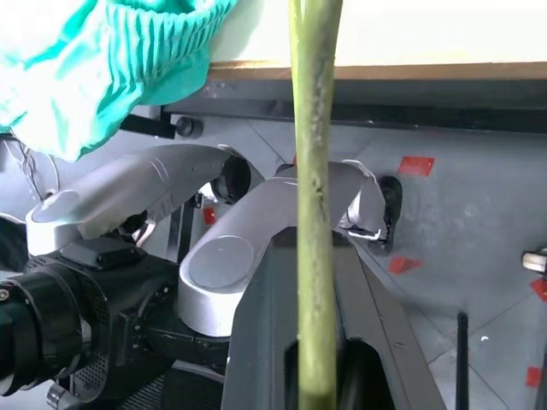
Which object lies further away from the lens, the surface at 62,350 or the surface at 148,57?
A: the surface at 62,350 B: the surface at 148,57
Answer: A: the surface at 62,350
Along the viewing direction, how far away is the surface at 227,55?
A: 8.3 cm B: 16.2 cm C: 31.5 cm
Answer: B: 16.2 cm
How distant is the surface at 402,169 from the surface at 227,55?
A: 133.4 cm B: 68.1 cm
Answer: B: 68.1 cm
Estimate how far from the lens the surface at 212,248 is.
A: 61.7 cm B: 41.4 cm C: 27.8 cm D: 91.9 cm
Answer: C: 27.8 cm
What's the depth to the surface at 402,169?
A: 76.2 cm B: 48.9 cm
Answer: A: 76.2 cm
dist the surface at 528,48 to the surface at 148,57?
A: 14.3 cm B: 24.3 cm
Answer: A: 14.3 cm
